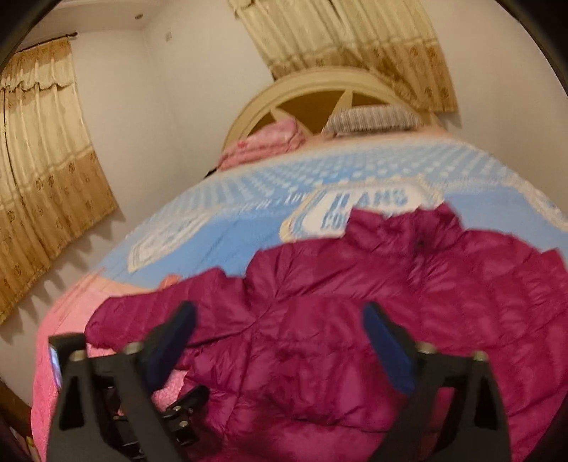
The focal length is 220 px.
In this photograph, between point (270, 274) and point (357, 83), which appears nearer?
point (270, 274)

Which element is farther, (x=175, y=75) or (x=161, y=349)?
(x=175, y=75)

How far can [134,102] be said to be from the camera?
1.38 meters

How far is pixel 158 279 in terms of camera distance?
415mm

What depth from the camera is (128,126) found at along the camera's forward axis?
1392 mm

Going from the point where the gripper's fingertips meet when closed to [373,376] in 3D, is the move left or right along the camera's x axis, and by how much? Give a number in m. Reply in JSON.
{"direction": "right", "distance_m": 0.075}

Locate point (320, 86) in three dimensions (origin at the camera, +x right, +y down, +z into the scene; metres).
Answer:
(0.303, -1.138, 1.270)

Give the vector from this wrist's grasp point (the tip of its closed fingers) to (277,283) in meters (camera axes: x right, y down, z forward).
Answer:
(-0.003, 0.013, 0.136)

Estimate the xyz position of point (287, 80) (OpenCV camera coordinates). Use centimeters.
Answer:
(6.5, -122.6, 130.9)

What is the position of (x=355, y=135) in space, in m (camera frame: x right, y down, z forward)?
(0.466, -0.653, 1.150)

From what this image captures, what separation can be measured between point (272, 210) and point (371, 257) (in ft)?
1.03

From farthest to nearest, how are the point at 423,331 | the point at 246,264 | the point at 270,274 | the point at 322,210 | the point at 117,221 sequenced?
the point at 117,221 > the point at 322,210 > the point at 246,264 > the point at 270,274 > the point at 423,331

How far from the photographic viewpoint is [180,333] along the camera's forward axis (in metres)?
0.09

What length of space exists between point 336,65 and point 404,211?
1.46 metres

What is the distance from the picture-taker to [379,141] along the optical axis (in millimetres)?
883

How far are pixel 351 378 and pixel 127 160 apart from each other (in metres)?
2.06

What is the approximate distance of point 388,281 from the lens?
221mm

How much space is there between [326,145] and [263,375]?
113.6 centimetres

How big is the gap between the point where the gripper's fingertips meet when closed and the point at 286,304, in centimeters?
10.9

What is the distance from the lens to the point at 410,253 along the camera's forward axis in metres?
0.23

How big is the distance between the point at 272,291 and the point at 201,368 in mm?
123

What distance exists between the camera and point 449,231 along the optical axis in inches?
9.06

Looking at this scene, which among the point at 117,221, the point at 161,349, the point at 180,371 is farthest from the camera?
the point at 117,221

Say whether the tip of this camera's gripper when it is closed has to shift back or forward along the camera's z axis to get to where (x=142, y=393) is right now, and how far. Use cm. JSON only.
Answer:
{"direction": "back", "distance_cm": 8.3}

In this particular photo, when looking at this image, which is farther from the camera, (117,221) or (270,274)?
(117,221)

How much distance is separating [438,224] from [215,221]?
52.7 centimetres

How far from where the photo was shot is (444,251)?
0.716ft
